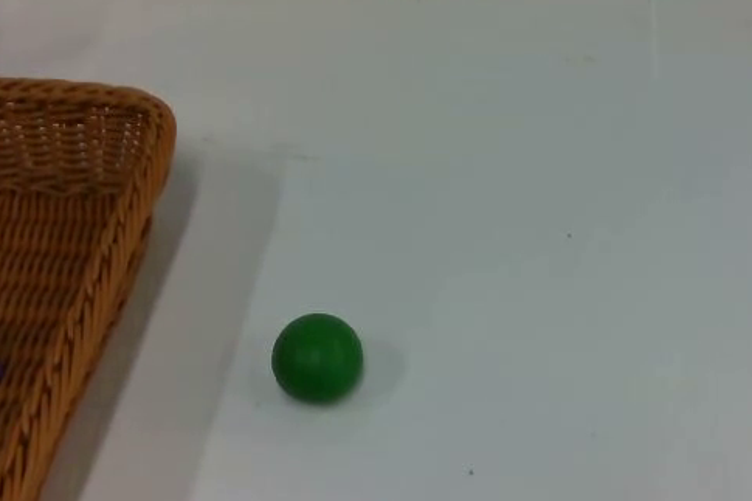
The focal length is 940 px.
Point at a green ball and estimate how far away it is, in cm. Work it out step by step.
Position in the image: (315, 359)
Endpoints: (272, 359), (363, 359)
Apparent size = 363 - 272 = 91 px
Actual size ~ 4.4 cm
Distance from the camera = focal length * actual size / apparent size = 940 * 4.4 / 91 = 45.5 cm
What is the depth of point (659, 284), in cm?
53.2
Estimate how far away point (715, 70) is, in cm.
67.0
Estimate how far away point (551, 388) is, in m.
0.484
